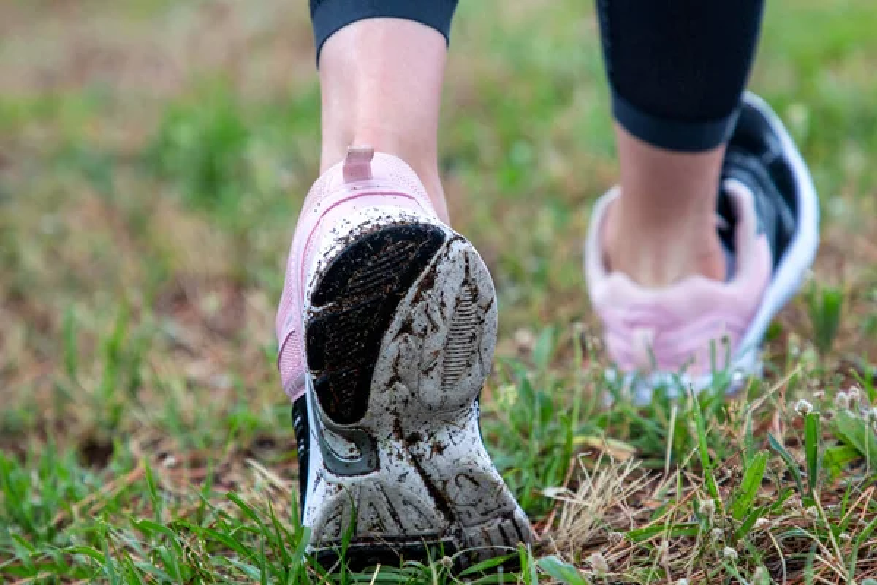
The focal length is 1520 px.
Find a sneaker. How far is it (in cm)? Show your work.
Location: (390, 373)
Edges: (358, 148), (417, 557)
Size in pixels = sqrt((417 - 358)^2 + (557 - 148)^2) = 413 px
True size: about 19.0 cm
Depth = focal length * true size / size in pixels = 1520 * 19.0 / 413 = 69.9 cm
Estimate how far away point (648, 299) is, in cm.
93.9
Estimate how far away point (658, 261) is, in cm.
94.5
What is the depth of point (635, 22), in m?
0.83
